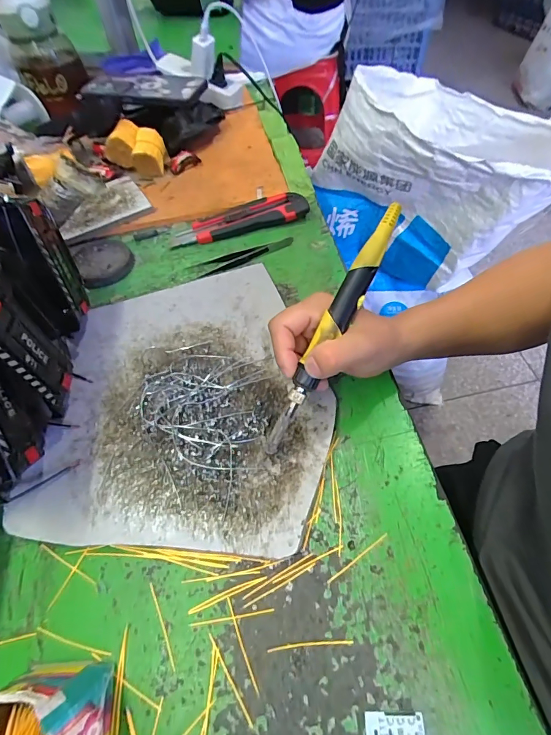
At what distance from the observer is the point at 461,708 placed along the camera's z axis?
0.215 meters

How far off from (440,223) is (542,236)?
4.391ft

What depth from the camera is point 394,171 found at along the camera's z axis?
2.100 feet

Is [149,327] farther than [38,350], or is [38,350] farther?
[149,327]

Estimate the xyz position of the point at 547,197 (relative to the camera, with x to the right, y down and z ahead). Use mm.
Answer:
(426, -266, 576)

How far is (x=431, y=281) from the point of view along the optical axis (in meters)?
0.792

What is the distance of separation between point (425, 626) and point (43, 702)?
0.692 ft

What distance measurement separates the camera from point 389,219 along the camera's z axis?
0.270m

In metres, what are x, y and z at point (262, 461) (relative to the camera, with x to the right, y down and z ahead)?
(-0.009, 0.071, 0.296)

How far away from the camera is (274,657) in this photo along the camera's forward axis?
237 mm

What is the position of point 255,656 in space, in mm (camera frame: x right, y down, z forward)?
(-12, 175, 239)

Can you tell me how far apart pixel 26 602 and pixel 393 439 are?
0.278m

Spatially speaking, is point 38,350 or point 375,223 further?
point 375,223

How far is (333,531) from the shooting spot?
27.5cm

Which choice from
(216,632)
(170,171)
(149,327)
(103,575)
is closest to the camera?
(216,632)

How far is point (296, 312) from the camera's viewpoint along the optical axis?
0.280 metres

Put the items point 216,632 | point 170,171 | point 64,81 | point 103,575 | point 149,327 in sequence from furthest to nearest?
point 64,81 > point 170,171 > point 149,327 > point 103,575 > point 216,632

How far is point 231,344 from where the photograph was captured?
36.3 cm

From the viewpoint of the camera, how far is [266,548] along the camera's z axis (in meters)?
0.263

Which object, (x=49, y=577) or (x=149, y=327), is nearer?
(x=49, y=577)

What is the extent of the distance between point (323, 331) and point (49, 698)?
0.250 m

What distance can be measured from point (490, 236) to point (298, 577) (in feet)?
2.089

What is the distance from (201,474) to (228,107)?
59.5cm
